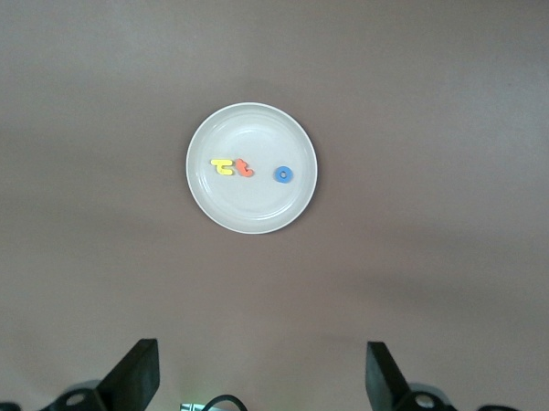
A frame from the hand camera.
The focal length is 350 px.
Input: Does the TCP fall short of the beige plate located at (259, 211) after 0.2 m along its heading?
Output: yes
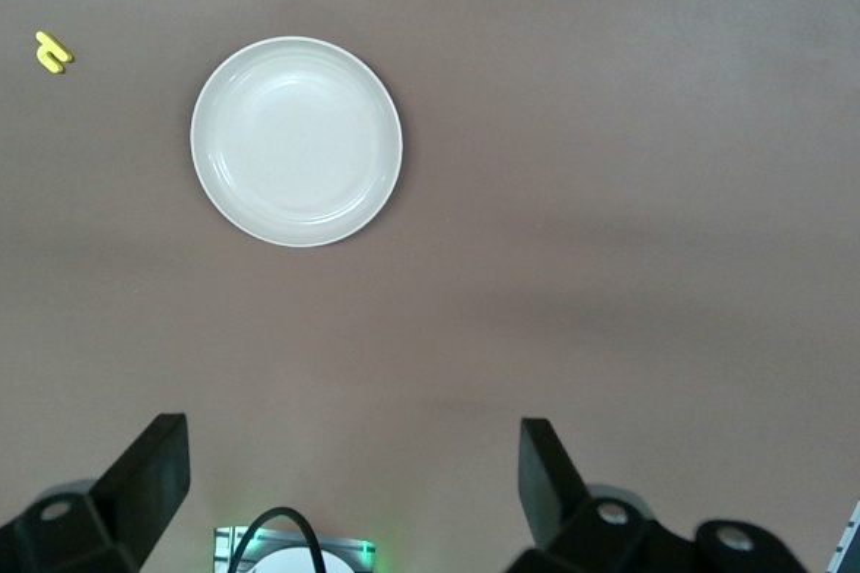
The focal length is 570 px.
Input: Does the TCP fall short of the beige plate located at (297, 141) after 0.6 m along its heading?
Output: no
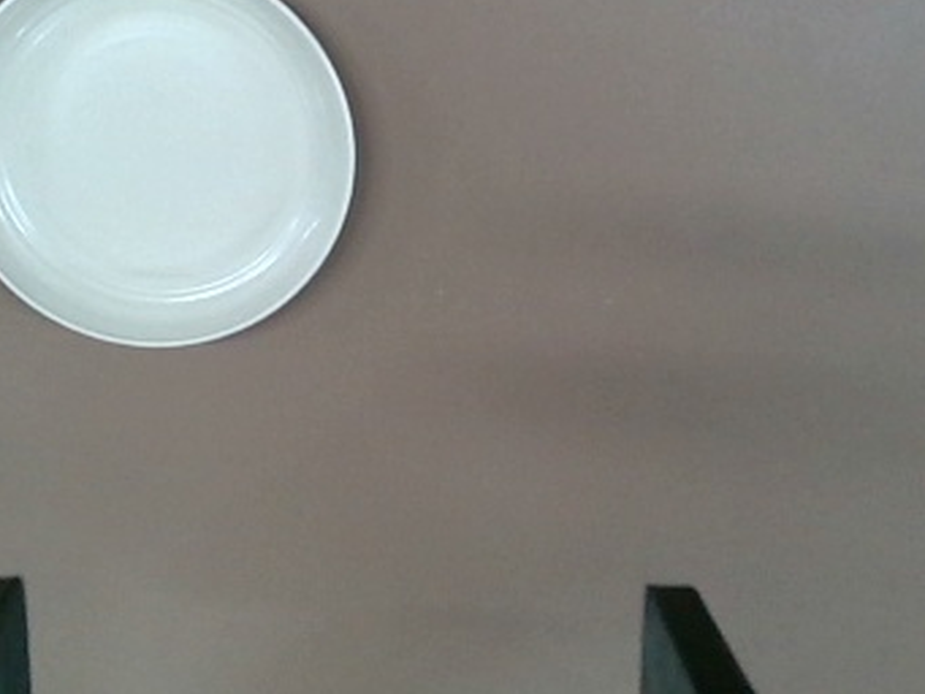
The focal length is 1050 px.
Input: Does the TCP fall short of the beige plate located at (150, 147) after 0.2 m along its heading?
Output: yes
